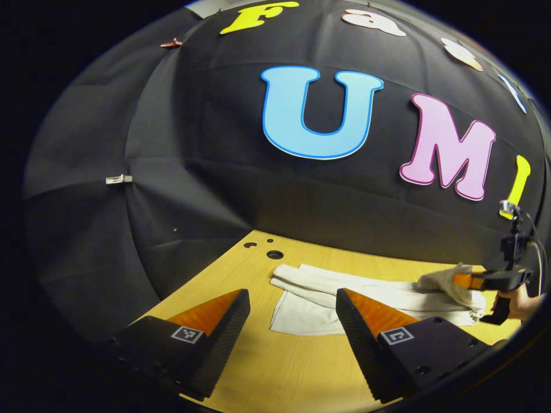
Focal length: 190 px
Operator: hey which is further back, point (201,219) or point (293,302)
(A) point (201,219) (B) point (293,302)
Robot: (A)
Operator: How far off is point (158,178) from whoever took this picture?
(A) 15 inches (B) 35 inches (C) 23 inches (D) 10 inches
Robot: (C)
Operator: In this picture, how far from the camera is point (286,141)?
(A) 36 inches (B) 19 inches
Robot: (B)
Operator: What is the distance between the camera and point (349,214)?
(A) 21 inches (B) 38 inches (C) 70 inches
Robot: (A)
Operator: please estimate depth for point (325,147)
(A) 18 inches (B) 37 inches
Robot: (A)
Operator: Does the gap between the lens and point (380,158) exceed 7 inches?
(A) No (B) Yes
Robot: (B)
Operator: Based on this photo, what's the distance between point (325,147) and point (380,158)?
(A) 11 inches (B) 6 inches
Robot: (B)
